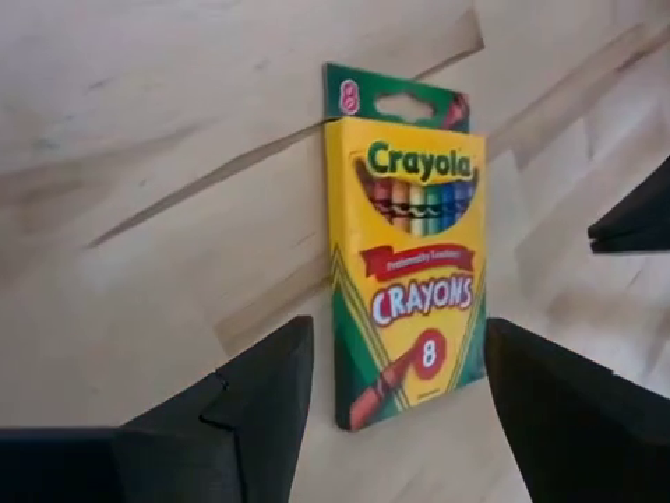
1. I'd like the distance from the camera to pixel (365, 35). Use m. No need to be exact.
That's 0.15 m.
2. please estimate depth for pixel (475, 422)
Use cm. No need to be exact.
The camera is 19 cm from pixel (475, 422).
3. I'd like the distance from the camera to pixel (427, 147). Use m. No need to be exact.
The depth is 0.15 m.
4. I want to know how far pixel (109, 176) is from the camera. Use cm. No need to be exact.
Around 11 cm.
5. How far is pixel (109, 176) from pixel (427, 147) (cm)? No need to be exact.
Looks like 10 cm.
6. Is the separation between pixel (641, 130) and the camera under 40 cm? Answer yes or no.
Yes.
